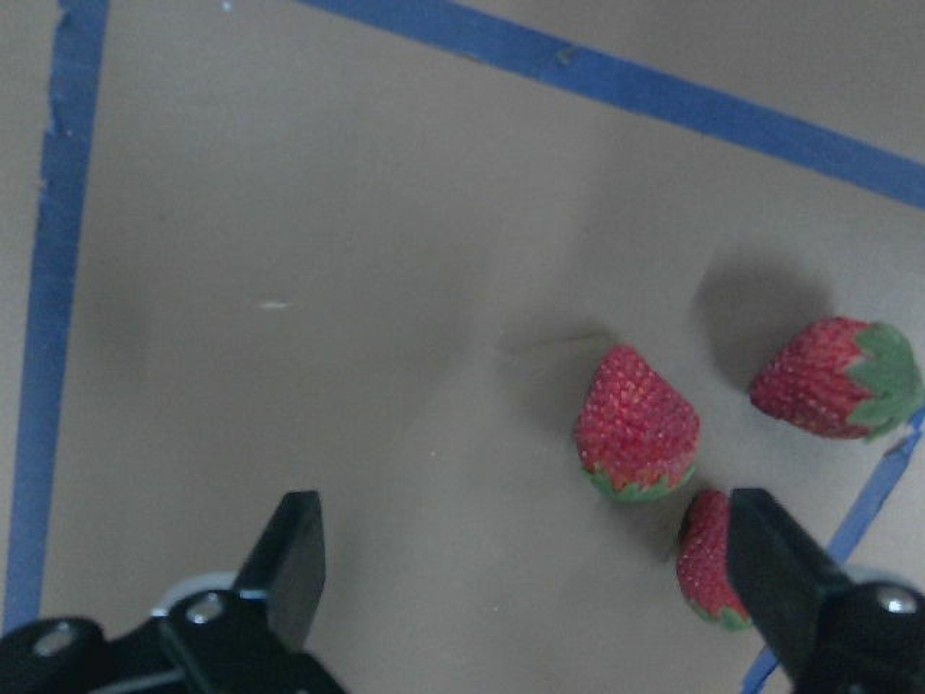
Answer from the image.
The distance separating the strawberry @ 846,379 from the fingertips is 8.3 cm.
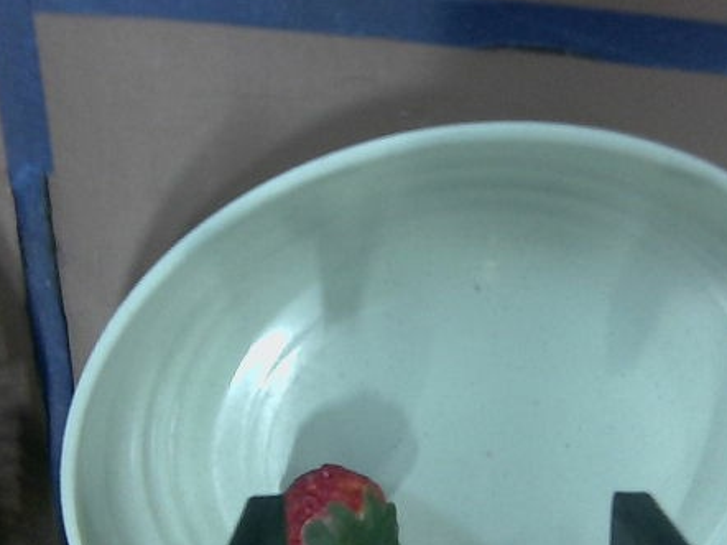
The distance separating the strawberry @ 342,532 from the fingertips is 3.7 cm.
